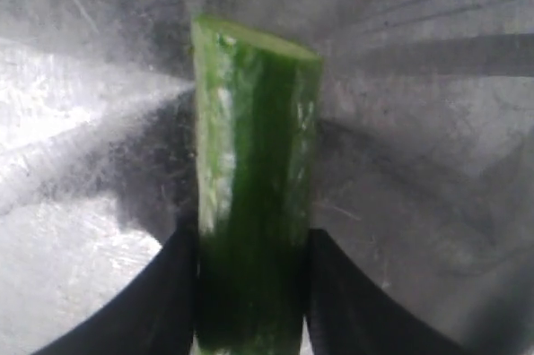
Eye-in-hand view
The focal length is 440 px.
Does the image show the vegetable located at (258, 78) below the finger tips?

no

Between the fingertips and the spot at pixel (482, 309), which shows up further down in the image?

the spot at pixel (482, 309)

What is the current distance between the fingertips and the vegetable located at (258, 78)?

approximately 0.055 metres

